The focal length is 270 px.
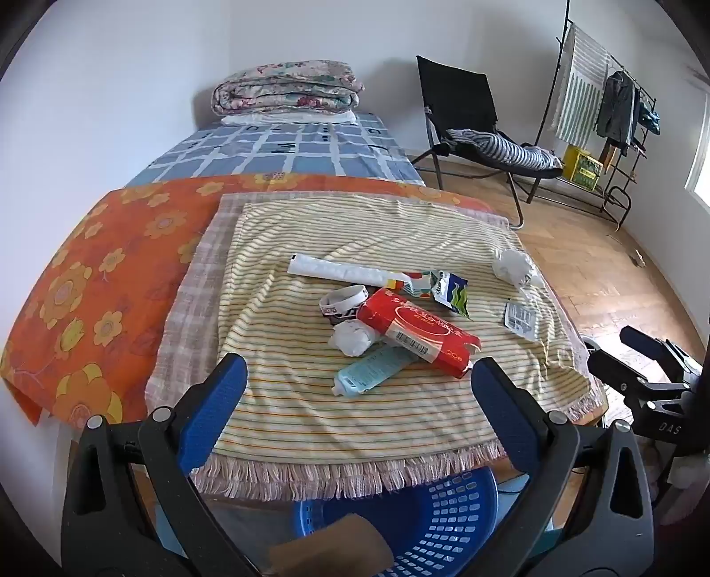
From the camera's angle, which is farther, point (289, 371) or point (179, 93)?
point (179, 93)

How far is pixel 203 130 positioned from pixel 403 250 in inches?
49.94

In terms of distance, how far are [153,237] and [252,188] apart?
253 mm

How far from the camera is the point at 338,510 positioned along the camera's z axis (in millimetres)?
392

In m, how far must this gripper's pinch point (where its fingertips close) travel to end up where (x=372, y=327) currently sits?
0.167

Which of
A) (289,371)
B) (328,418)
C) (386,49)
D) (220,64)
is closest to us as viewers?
(328,418)

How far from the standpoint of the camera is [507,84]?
4.571ft

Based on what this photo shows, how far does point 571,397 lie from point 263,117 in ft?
4.898

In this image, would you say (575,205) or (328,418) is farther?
(575,205)

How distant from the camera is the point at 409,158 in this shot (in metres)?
1.746

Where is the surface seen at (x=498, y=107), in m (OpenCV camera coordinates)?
(1.057, -1.277, 1.526)

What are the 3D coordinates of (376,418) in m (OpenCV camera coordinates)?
(0.021, 0.144, 0.259)

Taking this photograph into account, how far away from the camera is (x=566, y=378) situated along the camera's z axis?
303mm

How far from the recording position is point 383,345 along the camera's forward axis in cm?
31.5

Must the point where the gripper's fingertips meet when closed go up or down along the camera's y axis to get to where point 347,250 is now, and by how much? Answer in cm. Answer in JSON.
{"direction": "up", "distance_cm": 8.2}

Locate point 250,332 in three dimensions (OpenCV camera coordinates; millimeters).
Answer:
(-126, 62, 305)

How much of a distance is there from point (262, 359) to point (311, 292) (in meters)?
0.116

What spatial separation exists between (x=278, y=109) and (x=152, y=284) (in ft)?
3.759

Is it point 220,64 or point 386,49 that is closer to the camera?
point 220,64

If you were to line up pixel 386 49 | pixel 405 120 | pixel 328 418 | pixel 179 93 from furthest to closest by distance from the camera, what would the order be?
1. pixel 405 120
2. pixel 386 49
3. pixel 179 93
4. pixel 328 418

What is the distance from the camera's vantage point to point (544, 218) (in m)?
1.462

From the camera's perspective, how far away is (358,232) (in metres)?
0.473

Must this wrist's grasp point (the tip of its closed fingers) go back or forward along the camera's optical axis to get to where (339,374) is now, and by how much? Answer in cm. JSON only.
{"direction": "forward", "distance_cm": 14.6}

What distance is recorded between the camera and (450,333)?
12.35 inches

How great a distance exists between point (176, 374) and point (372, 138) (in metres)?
1.119

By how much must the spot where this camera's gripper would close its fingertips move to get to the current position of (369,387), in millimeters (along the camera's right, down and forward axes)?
(15, 78, 140)

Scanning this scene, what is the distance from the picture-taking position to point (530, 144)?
1.579 meters
